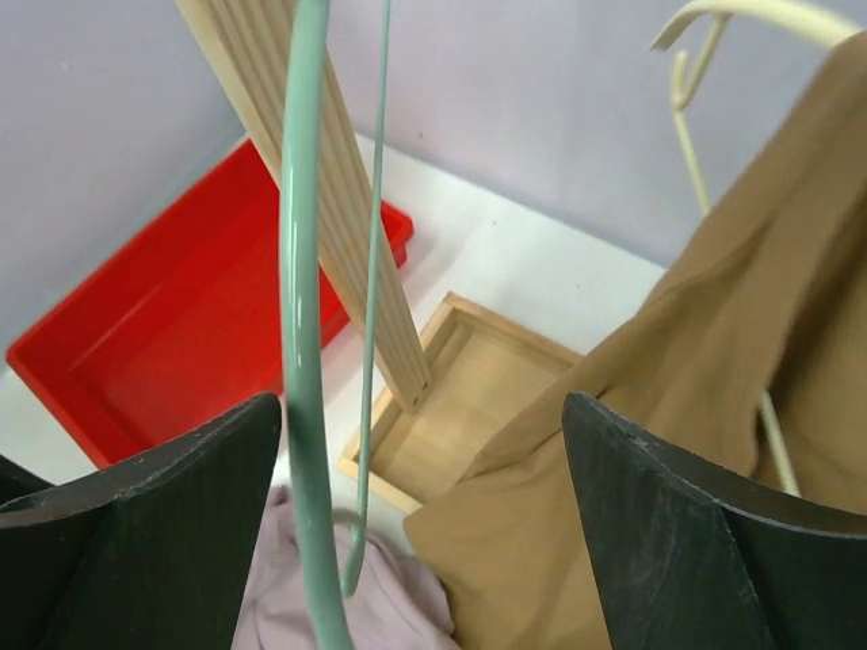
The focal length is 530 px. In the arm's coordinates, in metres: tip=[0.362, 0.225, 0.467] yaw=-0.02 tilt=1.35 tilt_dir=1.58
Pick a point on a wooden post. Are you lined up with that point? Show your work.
Wooden post: at (241, 34)
Spot straight below the gripper: (459, 539)
Error right in the image ≈ -0.064 m
Error up in the image ≈ 0.128 m
Image right, in the arm's axes = (cos(yaw), sin(yaw)) = (cos(-0.02), sin(-0.02)) = (1.000, -0.020)
Image up, in the arm's axes = (-sin(yaw), cos(yaw)) = (0.020, 1.000)
Move = error right · image right + error up · image up = -0.064 · (1.000, -0.020) + 0.128 · (0.020, 1.000) = (-0.061, 0.129) m
New position = tip + move = (0.362, 0.225) + (-0.061, 0.129) = (0.301, 0.354) m
Length of the move = √((-0.061)² + 0.129²) = 0.143 m
Lined up (within 0.02 m)? 0.143 ≥ 0.02, so no
